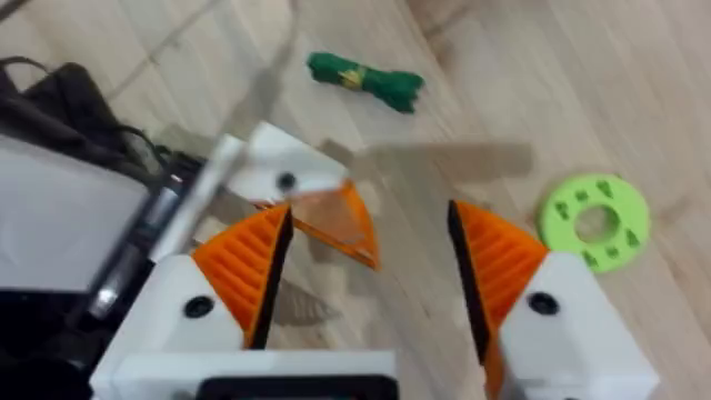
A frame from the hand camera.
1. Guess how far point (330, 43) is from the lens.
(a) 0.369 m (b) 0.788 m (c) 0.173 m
a
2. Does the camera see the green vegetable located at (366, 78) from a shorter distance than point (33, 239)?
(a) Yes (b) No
b
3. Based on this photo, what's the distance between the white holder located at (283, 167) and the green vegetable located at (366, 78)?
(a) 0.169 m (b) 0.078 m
a
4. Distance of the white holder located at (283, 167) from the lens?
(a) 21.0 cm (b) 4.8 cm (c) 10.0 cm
a
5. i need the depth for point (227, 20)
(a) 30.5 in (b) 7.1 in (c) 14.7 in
c
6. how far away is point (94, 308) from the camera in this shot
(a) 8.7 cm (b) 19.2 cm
b
